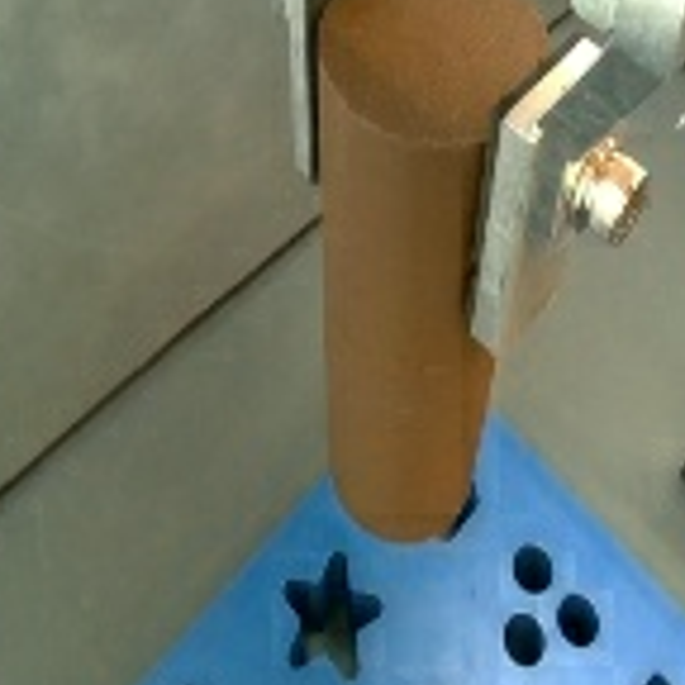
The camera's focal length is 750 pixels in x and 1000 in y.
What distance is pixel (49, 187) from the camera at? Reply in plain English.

The estimated depth of pixel (49, 187) from the camera is 42.5 cm.

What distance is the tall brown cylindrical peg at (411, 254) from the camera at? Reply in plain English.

The estimated depth of the tall brown cylindrical peg at (411, 254) from the camera is 13.3 cm.

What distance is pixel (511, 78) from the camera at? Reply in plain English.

The estimated depth of pixel (511, 78) from the camera is 12.5 cm.

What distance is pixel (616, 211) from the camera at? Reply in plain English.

The estimated depth of pixel (616, 211) from the camera is 11.6 cm.

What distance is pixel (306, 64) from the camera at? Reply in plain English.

The estimated depth of pixel (306, 64) from the camera is 14.1 cm.

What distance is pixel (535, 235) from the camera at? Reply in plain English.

The estimated depth of pixel (535, 235) from the camera is 12.0 cm.

